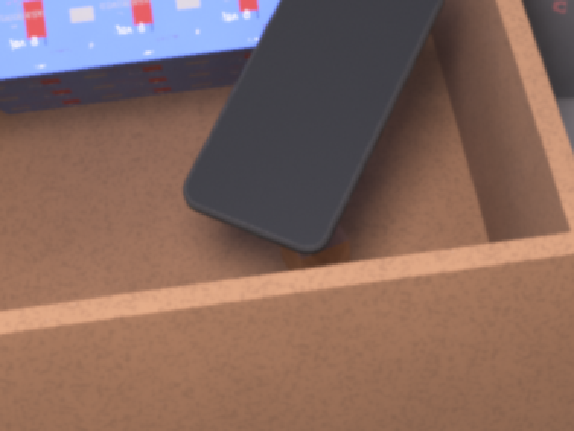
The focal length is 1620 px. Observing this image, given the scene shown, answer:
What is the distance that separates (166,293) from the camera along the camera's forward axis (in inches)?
25.18

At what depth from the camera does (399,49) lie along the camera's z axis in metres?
0.763

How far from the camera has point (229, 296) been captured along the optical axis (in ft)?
2.088

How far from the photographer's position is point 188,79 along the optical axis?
0.901 metres

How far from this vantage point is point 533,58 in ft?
2.346

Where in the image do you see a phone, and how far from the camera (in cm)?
(314,98), 75.8 cm

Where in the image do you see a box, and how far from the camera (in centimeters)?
(128,6), 79.4 centimeters

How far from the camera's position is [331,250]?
0.835 m
